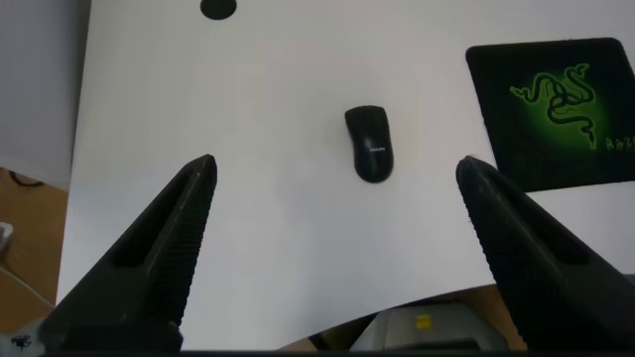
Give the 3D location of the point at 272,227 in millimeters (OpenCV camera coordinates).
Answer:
(-51, 66, 422)

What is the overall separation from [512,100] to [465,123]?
91 millimetres

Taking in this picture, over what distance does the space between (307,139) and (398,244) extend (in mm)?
192

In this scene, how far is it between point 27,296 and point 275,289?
112.0 cm

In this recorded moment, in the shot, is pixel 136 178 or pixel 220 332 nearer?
pixel 220 332

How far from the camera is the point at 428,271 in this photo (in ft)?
1.371

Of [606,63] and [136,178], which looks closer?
[136,178]

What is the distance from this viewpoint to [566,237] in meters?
0.082

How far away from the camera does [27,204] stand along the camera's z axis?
1.124 metres

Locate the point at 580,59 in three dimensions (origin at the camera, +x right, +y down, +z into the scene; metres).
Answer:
(0.448, -0.197, 0.527)

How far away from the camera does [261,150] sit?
0.452m

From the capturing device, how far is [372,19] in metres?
0.528

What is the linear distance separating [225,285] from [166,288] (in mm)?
344

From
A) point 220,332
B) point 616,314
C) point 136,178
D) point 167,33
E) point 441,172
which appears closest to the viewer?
point 616,314

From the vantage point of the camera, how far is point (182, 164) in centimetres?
43.9

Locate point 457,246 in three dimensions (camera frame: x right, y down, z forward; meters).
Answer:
(0.197, 0.093, 0.429)

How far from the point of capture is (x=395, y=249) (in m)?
0.423

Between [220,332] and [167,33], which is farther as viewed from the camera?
[167,33]

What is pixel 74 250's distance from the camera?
39.8 centimetres

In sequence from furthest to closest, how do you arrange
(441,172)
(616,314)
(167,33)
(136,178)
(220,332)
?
(167,33), (441,172), (136,178), (220,332), (616,314)

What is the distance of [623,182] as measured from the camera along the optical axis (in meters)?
0.469

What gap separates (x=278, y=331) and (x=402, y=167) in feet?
0.894

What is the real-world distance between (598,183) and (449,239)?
249 mm
